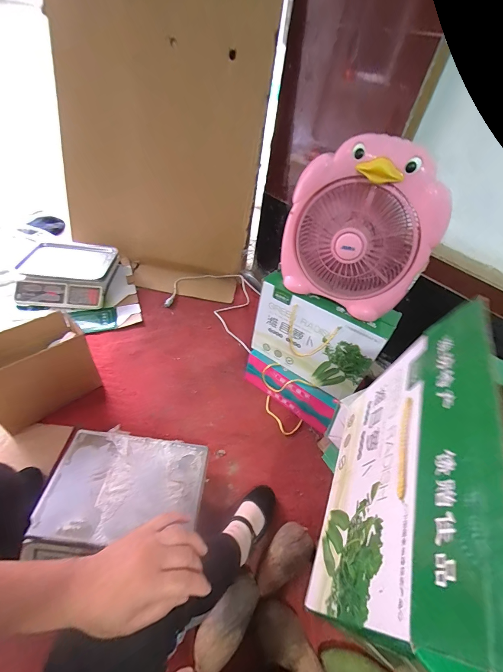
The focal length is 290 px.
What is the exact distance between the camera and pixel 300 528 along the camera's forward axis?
69.6cm

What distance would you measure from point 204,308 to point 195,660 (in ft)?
3.548

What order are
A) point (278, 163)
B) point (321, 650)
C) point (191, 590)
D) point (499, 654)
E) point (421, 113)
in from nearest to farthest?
point (499, 654), point (191, 590), point (321, 650), point (421, 113), point (278, 163)

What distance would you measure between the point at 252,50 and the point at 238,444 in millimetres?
1328

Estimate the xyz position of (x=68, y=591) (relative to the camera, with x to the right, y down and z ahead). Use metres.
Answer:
(-0.177, 0.246, 0.279)

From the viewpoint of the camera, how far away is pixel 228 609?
56.5cm

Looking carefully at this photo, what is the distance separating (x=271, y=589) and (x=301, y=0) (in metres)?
1.607

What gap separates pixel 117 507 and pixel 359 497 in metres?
0.527

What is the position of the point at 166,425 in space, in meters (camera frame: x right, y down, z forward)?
(-0.264, 0.276, 0.894)

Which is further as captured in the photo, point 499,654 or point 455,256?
point 455,256

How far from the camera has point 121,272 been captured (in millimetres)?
1380

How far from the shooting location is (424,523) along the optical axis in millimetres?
256

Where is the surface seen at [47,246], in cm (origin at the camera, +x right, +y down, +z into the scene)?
(-92.5, -40.3, 131.0)

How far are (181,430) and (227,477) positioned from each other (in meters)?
0.199

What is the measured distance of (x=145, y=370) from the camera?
1.023 m

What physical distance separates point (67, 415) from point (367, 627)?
893 millimetres

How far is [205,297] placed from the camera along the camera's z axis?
1379 mm

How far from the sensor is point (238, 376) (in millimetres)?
1060

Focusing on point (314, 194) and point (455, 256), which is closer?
point (314, 194)

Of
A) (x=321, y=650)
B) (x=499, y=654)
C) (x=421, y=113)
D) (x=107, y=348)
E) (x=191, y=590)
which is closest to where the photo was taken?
(x=499, y=654)

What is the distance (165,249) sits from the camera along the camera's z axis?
5.082 ft

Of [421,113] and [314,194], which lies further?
[421,113]

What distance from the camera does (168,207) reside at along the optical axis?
1305 millimetres
